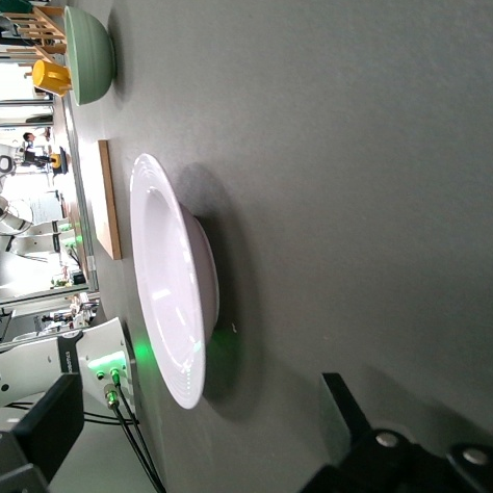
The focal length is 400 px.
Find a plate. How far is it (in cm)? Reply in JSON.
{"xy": [174, 278], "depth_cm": 39.7}
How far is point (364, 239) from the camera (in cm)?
15.8
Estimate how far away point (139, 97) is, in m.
0.471
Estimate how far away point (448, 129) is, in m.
0.119
